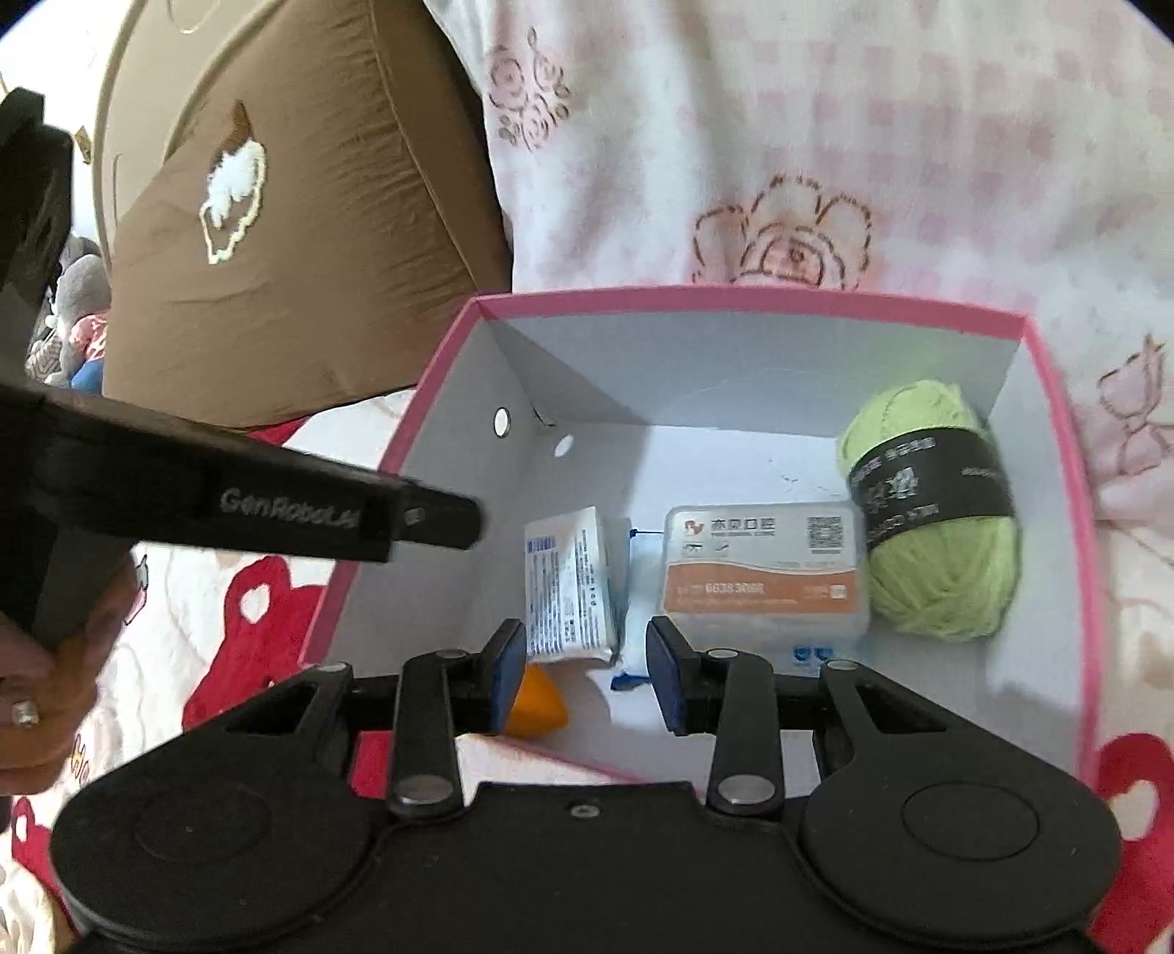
the pink box at (770,305) depth (from camera) - 224mm
farther from viewpoint the orange-and-white card case at (763,573) vs the brown cushion at (293,221) - the brown cushion
the green yarn ball at (932,514)-the white tissue pack at (571,580) closer to camera - the green yarn ball
real distance the green yarn ball at (932,514) to the orange-and-white card case at (763,573) - 75mm
range to the pink rose pillow at (807,147) - 201mm
width of the white tissue pack at (571,580) in scene - 42mm
3D dist the brown cushion at (293,221) to the white tissue pack at (571,580) - 324mm
